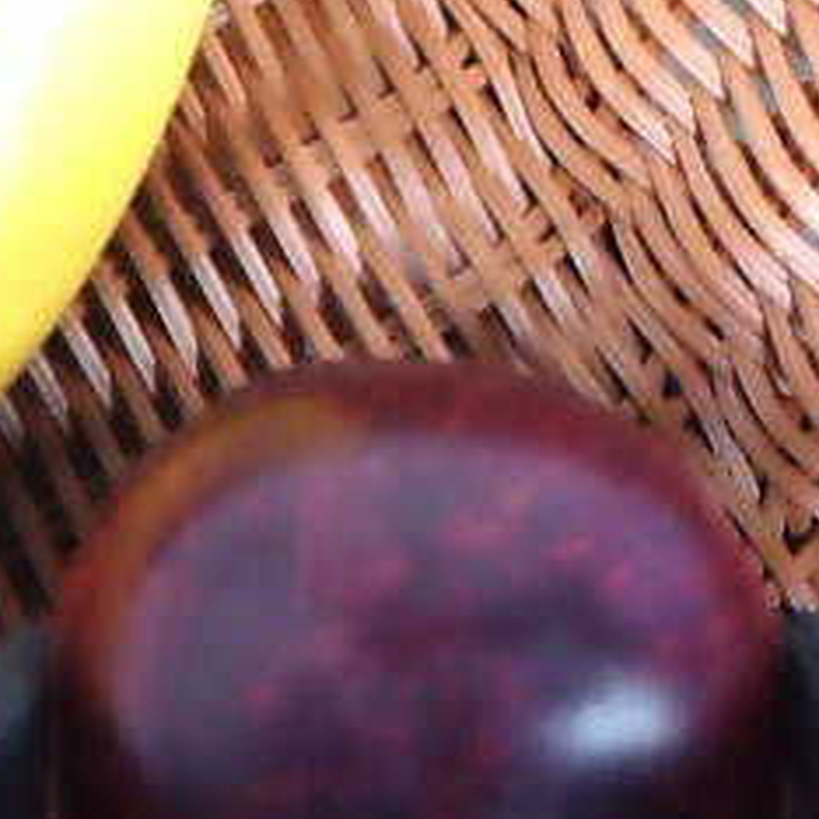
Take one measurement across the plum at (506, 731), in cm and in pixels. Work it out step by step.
Real span ~ 4.9 cm
Edge pixels: (57, 731), (775, 731)
Span in the image = 775 - 57 = 718 px
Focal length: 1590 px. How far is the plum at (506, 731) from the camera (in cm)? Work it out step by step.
Depth = focal length * real span / span in the image = 1590 * 4.9 / 718 = 10.9 cm
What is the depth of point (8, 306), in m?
0.143
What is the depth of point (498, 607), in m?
0.102
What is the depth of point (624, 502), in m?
0.111
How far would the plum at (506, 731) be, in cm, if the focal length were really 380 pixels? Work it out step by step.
Depth = focal length * real span / span in the image = 380 * 4.9 / 718 = 2.6 cm
